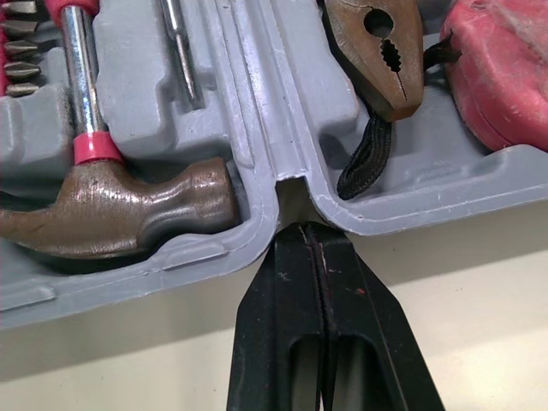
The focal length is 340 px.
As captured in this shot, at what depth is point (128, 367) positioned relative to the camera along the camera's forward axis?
91 mm

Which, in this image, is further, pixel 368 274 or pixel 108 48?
pixel 108 48

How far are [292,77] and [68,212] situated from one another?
0.068 meters

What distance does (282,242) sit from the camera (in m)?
0.078

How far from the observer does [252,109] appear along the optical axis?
0.284 ft

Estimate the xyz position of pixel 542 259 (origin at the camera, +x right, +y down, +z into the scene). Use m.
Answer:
(0.073, 0.015, 0.089)

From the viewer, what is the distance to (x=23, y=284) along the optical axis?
82 mm

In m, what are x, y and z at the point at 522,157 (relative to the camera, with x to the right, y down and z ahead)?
(0.061, -0.012, 0.080)

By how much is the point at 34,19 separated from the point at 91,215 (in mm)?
78

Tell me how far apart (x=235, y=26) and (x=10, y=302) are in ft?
0.303

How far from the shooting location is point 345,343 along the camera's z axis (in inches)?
2.28

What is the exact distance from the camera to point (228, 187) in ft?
0.276

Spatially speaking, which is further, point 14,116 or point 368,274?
point 14,116

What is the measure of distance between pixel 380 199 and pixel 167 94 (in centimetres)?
6.4

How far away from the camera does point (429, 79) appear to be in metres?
0.106

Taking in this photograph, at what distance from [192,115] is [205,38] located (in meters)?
0.023

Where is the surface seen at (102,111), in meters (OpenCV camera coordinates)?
(-0.048, -0.027, 0.093)

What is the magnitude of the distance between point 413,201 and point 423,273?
24 millimetres

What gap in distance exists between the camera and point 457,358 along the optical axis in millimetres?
89

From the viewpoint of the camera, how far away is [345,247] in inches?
3.01
